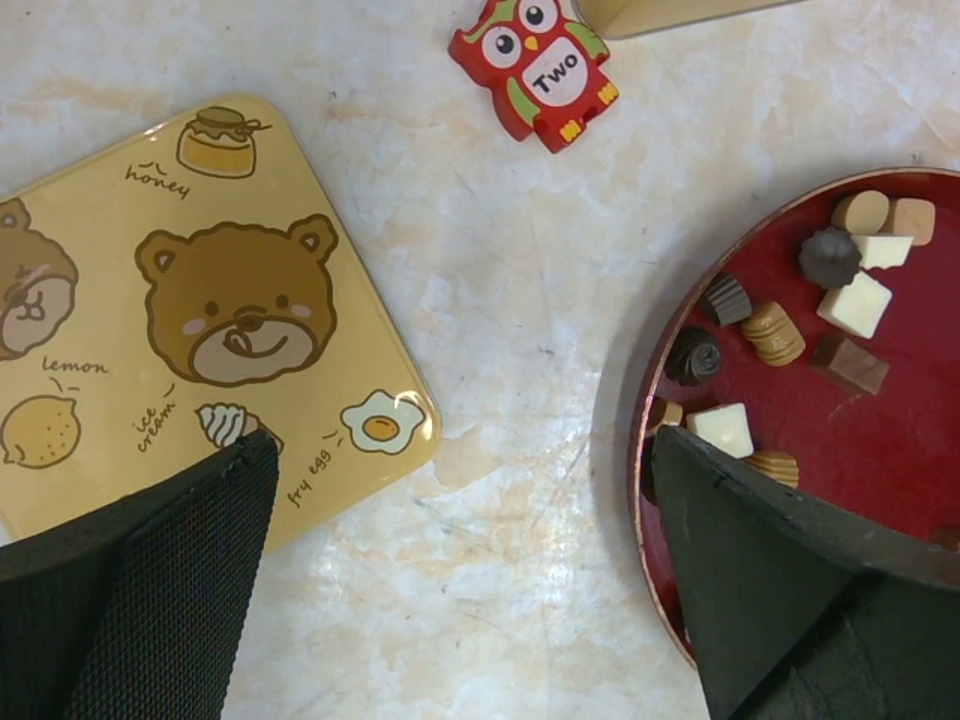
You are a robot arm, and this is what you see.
Along the image's vertical axis, the bear-printed tan lid near (138,315) is displaced from the plate near (942,453) in this direction: up.
The direction the bear-printed tan lid near (138,315) must move sideways to be horizontally centred in the image is right.
Horizontal move in the image needed to bring the bear-printed tan lid near (138,315) to the plate near (942,453): right.
